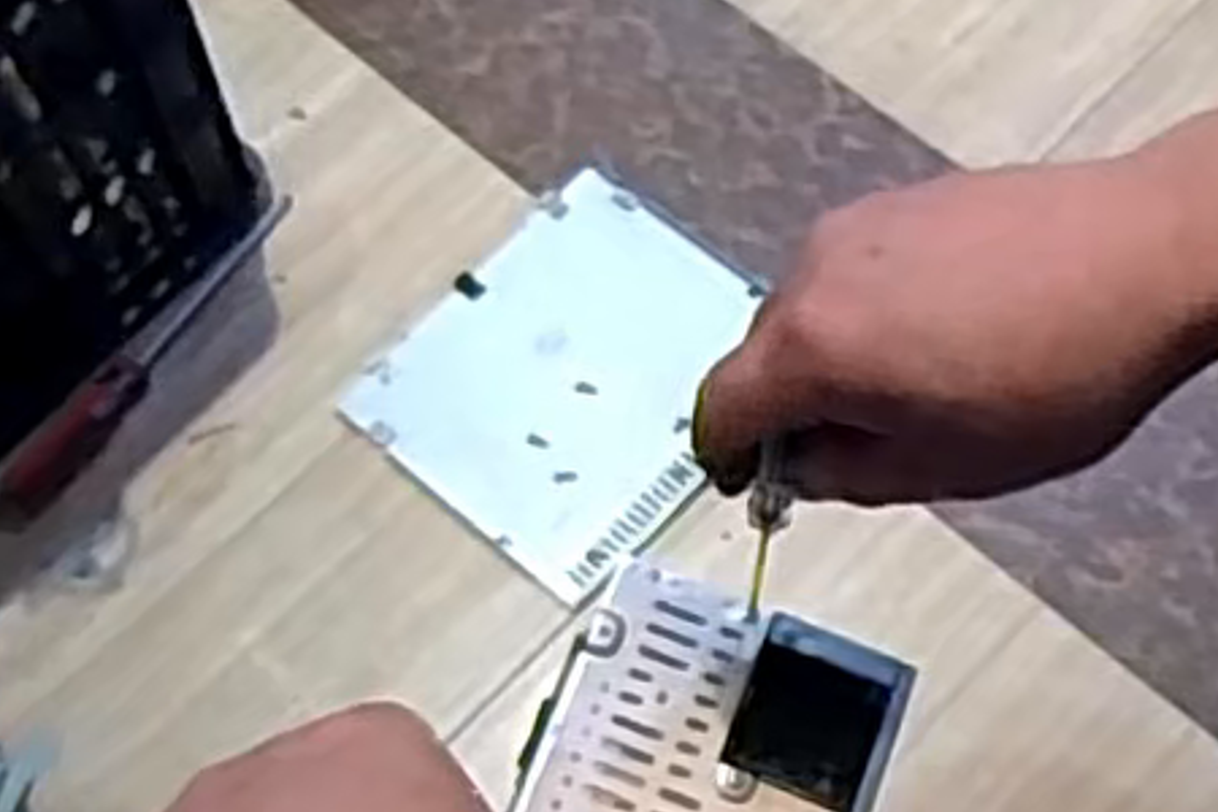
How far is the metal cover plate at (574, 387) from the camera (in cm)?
79.2
